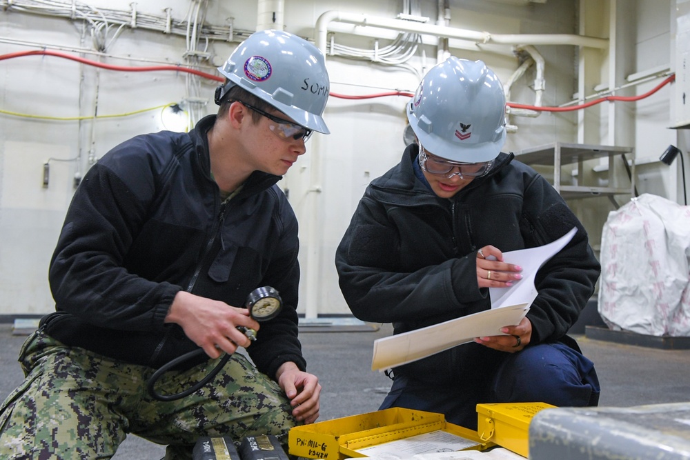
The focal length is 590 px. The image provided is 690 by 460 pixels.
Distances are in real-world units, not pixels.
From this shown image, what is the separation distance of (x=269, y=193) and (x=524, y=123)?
5.38m

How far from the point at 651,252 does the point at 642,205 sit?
0.46m

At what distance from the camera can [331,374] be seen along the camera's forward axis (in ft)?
10.6

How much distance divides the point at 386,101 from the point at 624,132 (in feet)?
7.80

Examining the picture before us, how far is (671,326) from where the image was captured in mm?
4461

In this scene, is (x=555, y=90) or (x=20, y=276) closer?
(x=20, y=276)

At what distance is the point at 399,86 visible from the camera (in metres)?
6.01

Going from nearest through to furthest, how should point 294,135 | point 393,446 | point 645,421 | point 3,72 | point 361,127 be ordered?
point 645,421 → point 393,446 → point 294,135 → point 3,72 → point 361,127

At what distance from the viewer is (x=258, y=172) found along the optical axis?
147 cm

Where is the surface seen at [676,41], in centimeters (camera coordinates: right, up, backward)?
(258, 147, -462)

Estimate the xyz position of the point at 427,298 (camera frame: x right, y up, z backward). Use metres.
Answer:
(0.19, -0.16, -1.40)

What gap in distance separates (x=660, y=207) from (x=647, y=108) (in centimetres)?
157

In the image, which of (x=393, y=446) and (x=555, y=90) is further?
(x=555, y=90)

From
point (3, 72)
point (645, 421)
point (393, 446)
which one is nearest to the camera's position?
point (645, 421)

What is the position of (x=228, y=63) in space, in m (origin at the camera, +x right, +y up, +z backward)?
(-0.29, 0.41, -1.46)

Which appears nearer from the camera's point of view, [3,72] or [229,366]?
[229,366]

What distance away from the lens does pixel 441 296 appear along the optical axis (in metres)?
1.38

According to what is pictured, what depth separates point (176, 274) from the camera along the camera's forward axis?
136cm

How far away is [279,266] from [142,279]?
430 mm

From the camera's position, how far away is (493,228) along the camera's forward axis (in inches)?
59.2

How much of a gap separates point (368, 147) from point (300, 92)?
4.53 m

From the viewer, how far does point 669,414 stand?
1.48 feet

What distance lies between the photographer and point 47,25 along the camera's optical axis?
5051 millimetres
